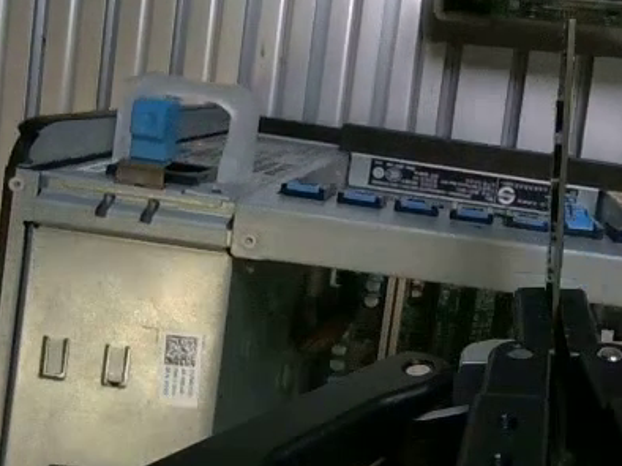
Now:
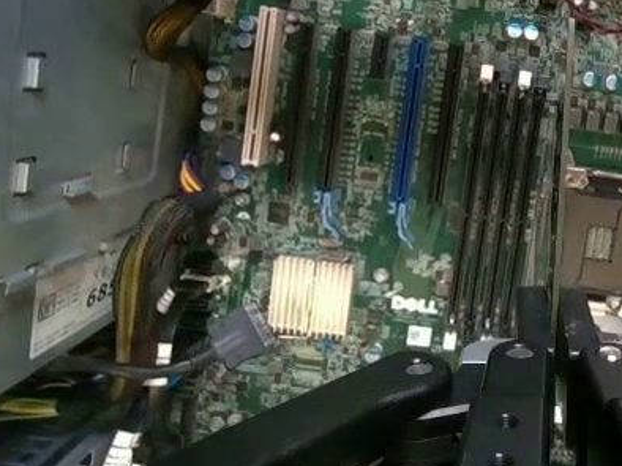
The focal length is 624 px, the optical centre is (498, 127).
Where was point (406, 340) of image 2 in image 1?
out of view
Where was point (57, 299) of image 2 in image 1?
out of view
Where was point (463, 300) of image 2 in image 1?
out of view
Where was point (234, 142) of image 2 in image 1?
hidden
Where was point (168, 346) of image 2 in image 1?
out of view
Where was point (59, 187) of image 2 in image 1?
out of view
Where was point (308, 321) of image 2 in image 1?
out of view
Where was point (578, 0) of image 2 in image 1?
out of view
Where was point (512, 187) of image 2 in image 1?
out of view
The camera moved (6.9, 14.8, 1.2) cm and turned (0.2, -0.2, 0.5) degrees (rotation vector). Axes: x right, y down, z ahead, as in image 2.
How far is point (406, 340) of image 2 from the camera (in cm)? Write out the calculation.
In image 1: out of view, so can't triangulate
Depth ≈ 35.7 cm
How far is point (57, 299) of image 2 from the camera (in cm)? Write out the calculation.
In image 1: out of view, so can't triangulate
Depth ≈ 25.9 cm
